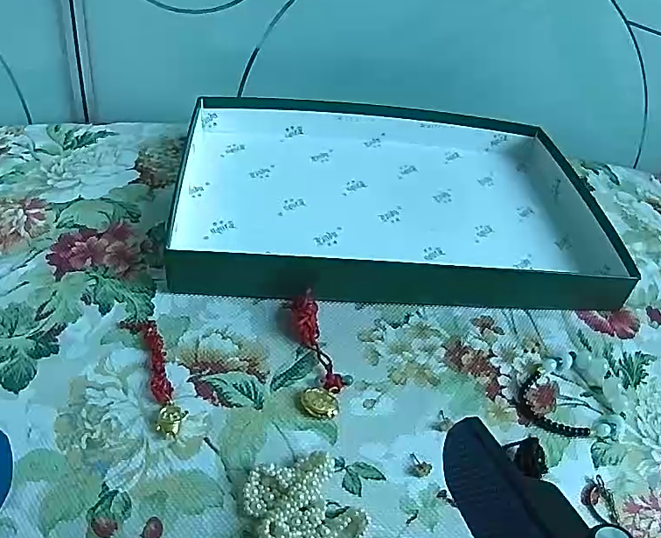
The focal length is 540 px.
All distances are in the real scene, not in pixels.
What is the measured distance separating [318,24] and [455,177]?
0.19m

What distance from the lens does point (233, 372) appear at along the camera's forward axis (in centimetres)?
28.7

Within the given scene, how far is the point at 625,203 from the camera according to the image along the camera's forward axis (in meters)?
0.49

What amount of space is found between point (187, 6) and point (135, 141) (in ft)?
0.45

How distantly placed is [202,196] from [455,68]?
29.7 centimetres

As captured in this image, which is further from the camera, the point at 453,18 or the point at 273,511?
the point at 453,18

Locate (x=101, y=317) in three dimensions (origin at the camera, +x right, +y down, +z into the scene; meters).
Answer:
(-0.136, 0.029, 0.299)

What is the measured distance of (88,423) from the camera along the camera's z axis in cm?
24.7

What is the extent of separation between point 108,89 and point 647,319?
535 millimetres

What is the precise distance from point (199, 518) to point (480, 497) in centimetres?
16.8

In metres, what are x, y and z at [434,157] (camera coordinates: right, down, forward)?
(0.098, -0.102, 0.486)

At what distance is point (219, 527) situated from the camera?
22.1cm

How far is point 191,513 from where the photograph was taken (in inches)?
8.82

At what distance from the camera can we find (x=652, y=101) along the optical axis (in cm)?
55.3

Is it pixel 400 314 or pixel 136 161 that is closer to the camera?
pixel 400 314

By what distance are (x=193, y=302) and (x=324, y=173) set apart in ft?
0.57

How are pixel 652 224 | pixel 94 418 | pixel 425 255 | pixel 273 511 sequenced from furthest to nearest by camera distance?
pixel 652 224
pixel 425 255
pixel 94 418
pixel 273 511

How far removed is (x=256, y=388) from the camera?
28.1 centimetres

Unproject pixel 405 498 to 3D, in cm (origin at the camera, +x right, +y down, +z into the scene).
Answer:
(4.0, 11.1, 24.7)

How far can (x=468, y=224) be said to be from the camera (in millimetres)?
416

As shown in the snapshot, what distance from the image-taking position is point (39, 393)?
254 mm

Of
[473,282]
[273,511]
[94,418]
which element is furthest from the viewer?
[473,282]
